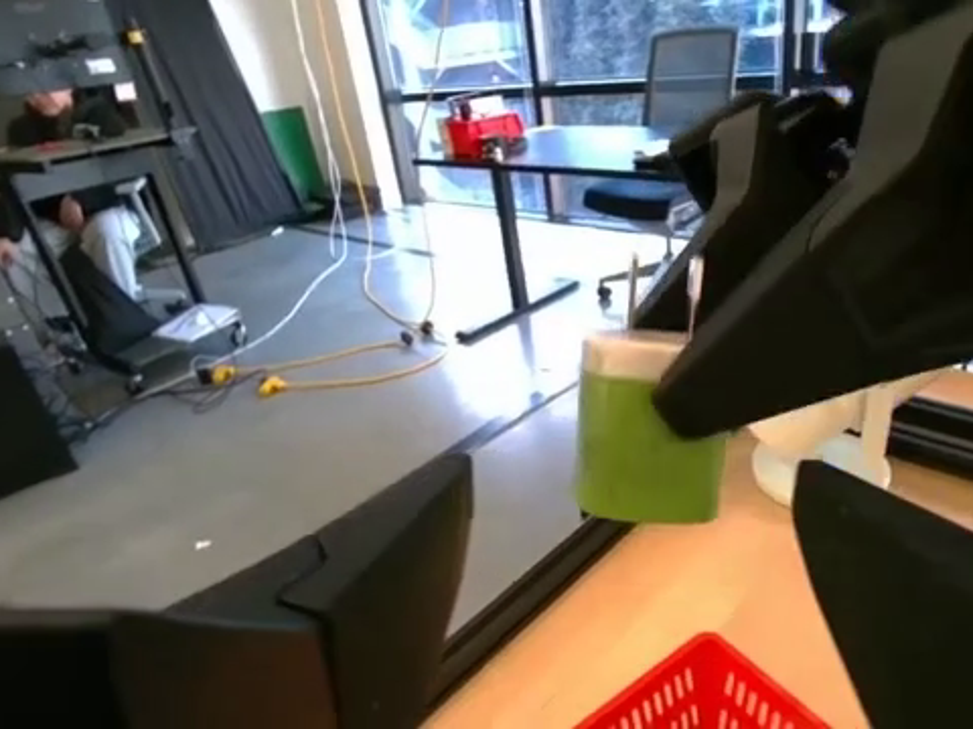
Which direction along each gripper axis, and how far, to get the fingertips on the red basket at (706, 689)? Right by 6.0 centimetres; down by 21.4 centimetres; forward by 16.4 centimetres.
